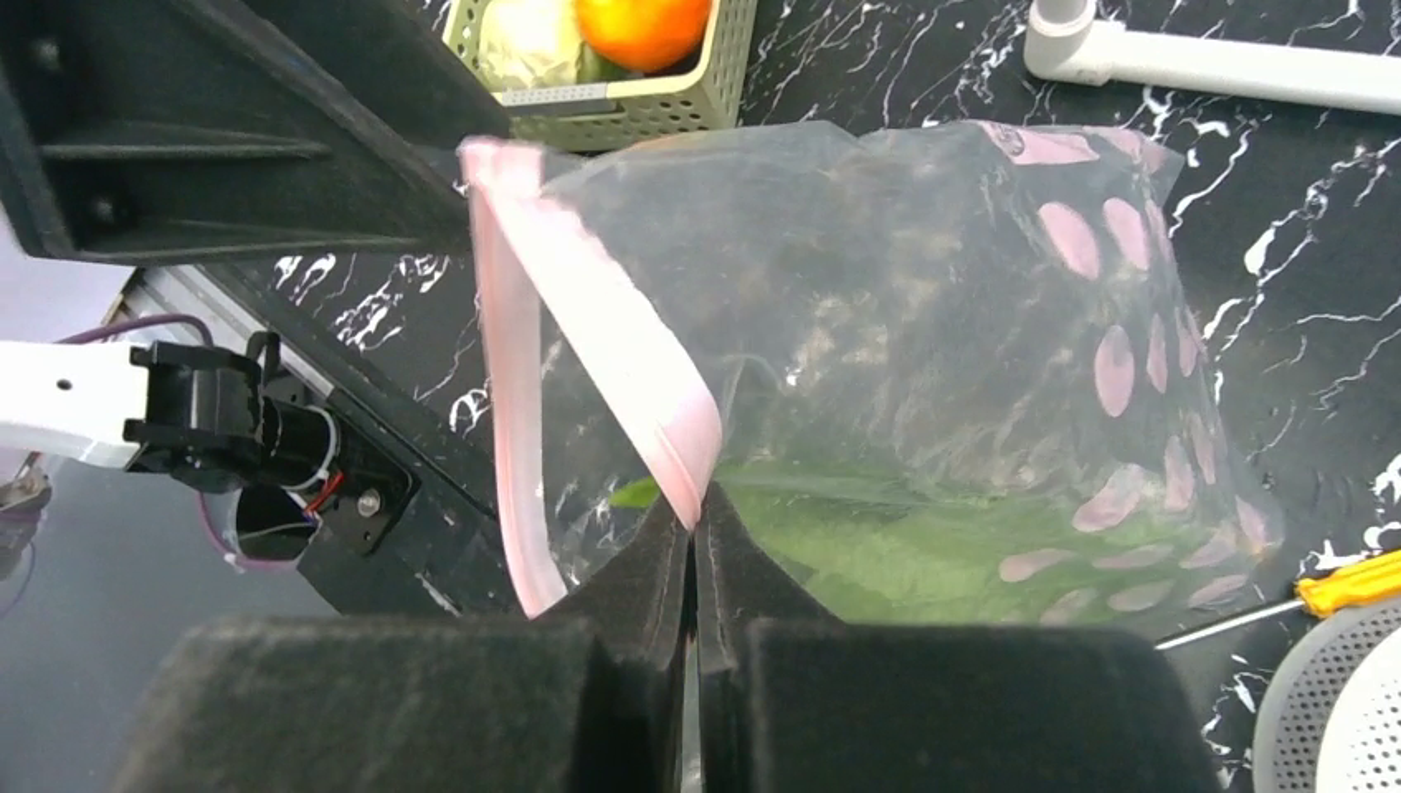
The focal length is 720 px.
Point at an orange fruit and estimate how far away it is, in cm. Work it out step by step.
Location: (650, 37)
Endpoints: (584, 36), (702, 36)
Span in pixels = 702 - 584 = 118 px
True span ≈ 7.2 cm
Depth = focal length × true span / span in pixels = 720 × 7.2 / 118 = 43.9 cm
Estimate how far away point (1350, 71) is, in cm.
35.9
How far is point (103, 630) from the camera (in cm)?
59.4
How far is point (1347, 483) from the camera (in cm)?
33.7
